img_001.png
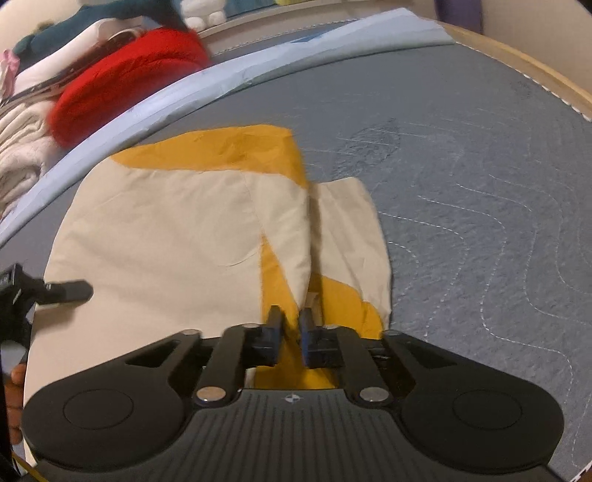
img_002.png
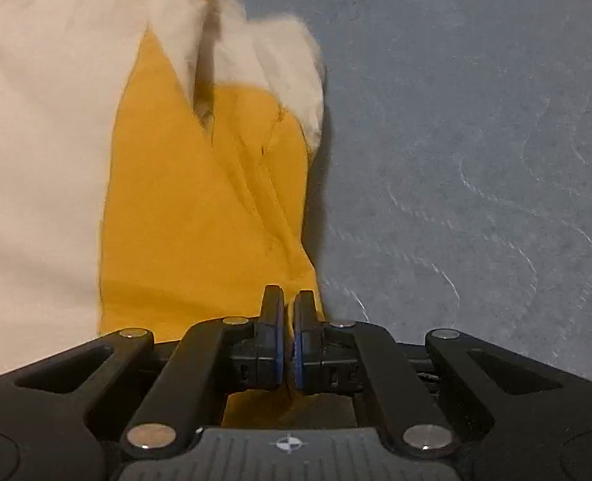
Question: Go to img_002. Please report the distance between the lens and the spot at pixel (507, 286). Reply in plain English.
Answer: The camera is separated from the spot at pixel (507, 286) by 25.0 cm.

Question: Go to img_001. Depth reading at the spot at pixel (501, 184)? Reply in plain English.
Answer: The range from the camera to the spot at pixel (501, 184) is 24.5 cm.

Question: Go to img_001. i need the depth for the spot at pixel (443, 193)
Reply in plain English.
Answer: The image puts the spot at pixel (443, 193) at a depth of 25.8 cm.

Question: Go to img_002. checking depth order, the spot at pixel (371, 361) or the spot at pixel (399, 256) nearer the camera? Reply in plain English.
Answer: The nearer to the camera, of the spot at pixel (371, 361) and the spot at pixel (399, 256), is the spot at pixel (371, 361).

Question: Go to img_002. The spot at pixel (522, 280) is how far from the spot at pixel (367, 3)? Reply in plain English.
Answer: The distance separating the spot at pixel (367, 3) and the spot at pixel (522, 280) is roughly 32.6 cm.

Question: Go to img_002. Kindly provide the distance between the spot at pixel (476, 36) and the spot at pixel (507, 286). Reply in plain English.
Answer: The estimated distance from the spot at pixel (507, 286) to the spot at pixel (476, 36) is 27.0 cm.

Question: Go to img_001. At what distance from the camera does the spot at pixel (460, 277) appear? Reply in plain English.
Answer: The spot at pixel (460, 277) sits 20.2 cm from the camera.

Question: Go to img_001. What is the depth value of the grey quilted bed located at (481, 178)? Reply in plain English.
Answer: The depth of the grey quilted bed located at (481, 178) is 25.7 cm.

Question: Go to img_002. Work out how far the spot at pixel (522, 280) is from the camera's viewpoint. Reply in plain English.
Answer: The camera is separated from the spot at pixel (522, 280) by 25.1 cm.

